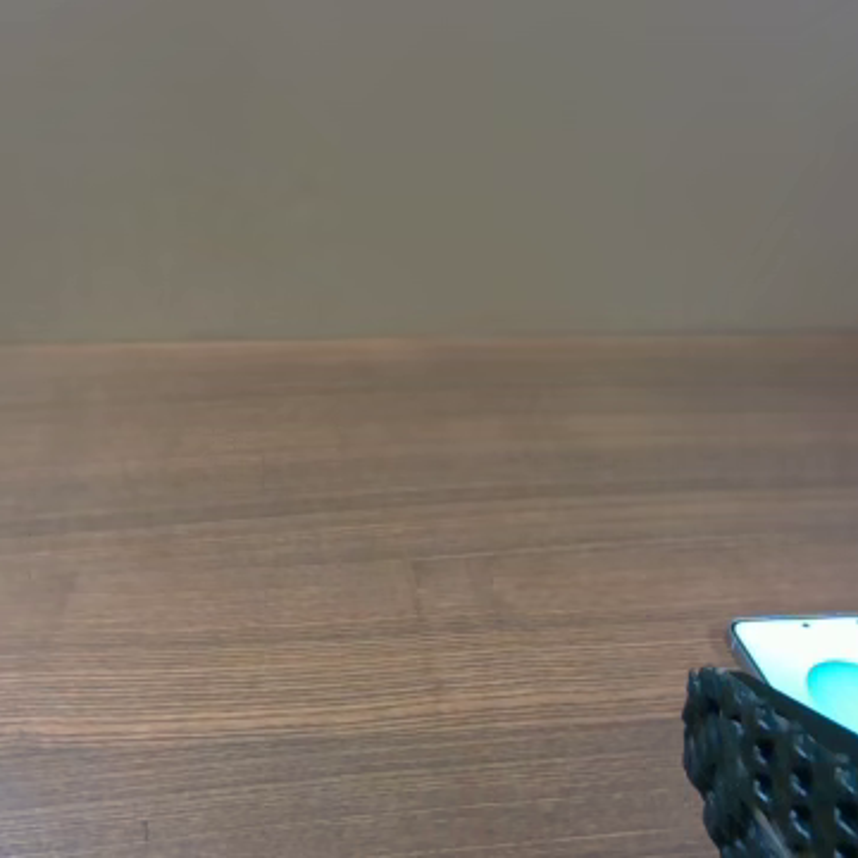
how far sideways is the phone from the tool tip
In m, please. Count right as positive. 0.206
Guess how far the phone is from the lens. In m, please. 0.322
